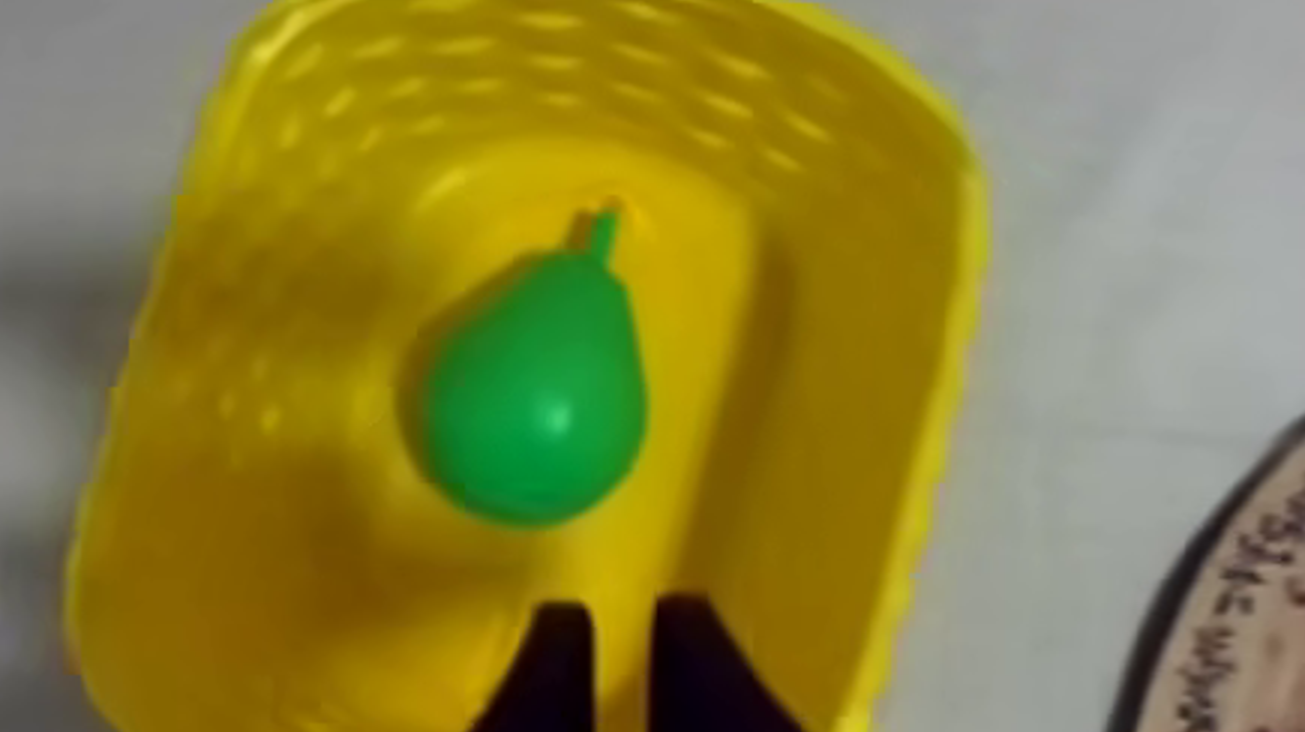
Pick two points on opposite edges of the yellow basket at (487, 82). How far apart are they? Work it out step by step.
Actual size ≈ 19.4 cm
Edges: (138, 315), (922, 521)
Size in pixels = sqrt((922 - 138)^2 + (521 - 315)^2) = 811 px
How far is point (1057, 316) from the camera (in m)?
0.386
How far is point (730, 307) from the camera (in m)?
0.373
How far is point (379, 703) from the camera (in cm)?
33.8
